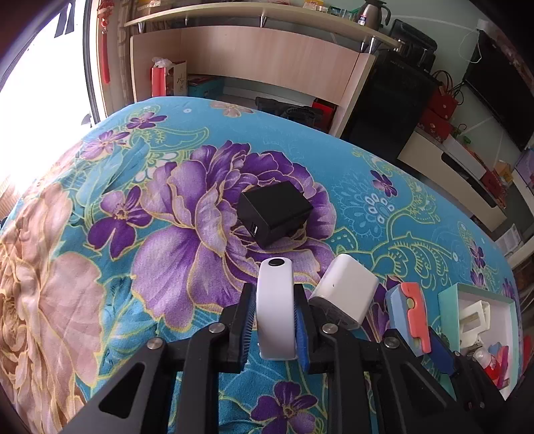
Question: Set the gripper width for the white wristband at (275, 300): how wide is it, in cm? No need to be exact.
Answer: Roughly 2 cm

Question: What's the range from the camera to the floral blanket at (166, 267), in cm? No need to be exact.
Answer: Roughly 14 cm

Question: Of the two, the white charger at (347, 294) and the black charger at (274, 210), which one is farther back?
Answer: The black charger

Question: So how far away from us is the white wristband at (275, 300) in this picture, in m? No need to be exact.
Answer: Roughly 0.10 m

